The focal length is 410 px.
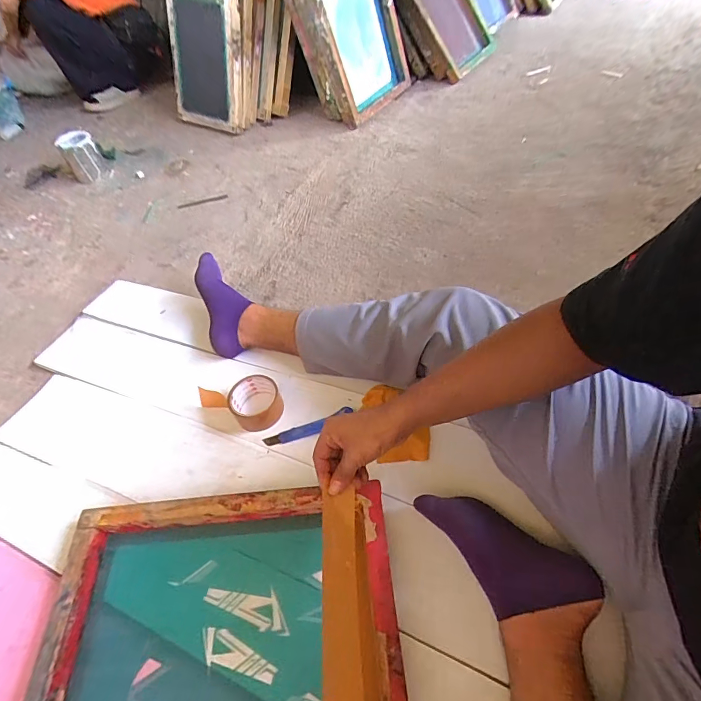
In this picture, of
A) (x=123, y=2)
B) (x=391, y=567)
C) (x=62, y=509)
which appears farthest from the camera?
(x=123, y=2)

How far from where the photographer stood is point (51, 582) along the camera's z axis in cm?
60.0

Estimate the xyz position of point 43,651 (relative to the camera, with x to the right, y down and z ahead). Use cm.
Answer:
(-39.0, 38.2, 51.8)

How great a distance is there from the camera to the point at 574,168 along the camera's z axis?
1.121 metres

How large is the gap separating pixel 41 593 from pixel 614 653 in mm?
743

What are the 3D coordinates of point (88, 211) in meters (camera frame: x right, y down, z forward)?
(-0.774, -0.411, 1.205)

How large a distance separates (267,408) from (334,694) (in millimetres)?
421

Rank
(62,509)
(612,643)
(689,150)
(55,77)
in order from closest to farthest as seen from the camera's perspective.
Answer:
(612,643)
(62,509)
(689,150)
(55,77)

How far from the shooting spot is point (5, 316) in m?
0.969

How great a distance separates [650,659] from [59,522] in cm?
79.8

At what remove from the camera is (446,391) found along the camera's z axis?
1.579 feet

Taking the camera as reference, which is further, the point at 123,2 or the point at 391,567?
the point at 123,2

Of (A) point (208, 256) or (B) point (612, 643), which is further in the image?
(A) point (208, 256)

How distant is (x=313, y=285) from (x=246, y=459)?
1.411 feet

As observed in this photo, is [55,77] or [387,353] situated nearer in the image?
[387,353]

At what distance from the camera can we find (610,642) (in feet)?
1.432

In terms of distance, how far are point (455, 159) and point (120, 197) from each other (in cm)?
100.6

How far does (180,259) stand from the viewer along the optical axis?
3.445 feet

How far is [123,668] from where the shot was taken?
52.7 centimetres

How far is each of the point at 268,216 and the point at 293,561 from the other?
0.879 m

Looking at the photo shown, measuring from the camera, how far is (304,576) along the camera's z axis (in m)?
0.577

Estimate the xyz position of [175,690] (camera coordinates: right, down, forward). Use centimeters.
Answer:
(-21.7, 42.2, 50.7)

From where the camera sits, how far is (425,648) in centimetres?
51.7
